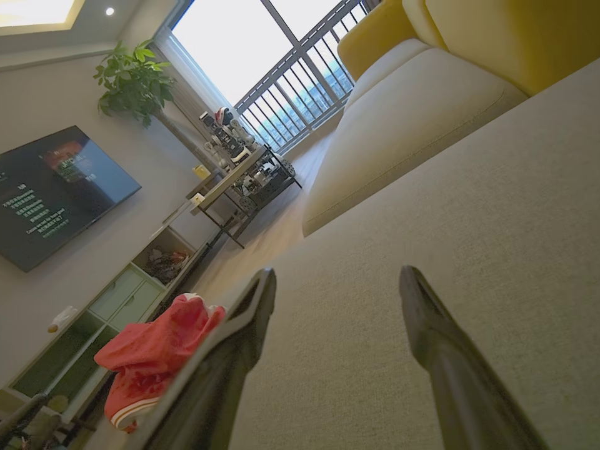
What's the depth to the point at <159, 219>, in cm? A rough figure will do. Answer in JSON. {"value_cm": 320}
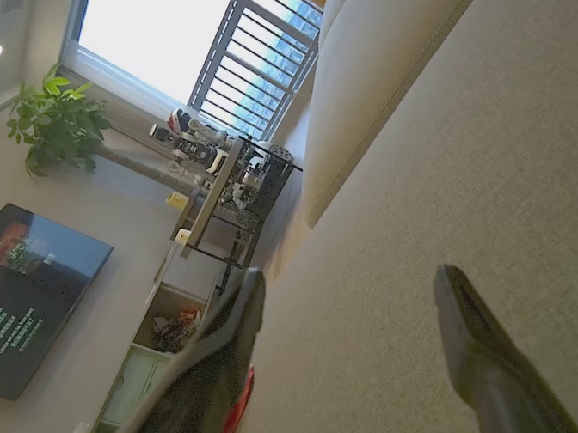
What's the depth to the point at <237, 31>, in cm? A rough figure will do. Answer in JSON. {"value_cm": 408}
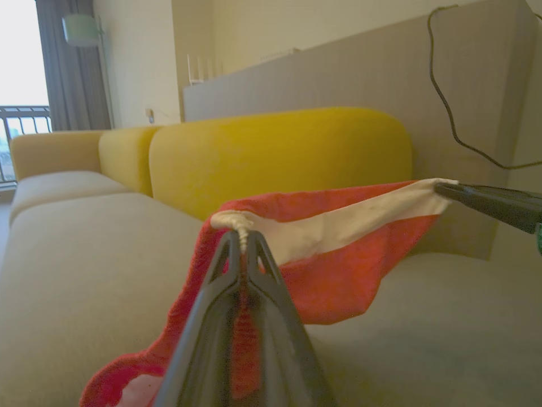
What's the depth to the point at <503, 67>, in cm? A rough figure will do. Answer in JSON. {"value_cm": 60}
